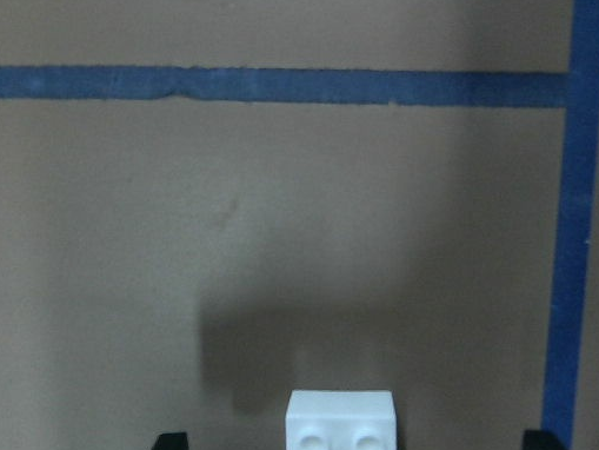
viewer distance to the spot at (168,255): 17.3cm.
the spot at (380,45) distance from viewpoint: 15.9cm.
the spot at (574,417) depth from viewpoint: 16.3cm.
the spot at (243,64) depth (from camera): 16.4cm.
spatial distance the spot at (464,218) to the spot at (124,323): 11.1cm.
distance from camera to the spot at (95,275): 17.5cm.
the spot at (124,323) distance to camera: 17.6cm.
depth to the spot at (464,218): 16.1cm.
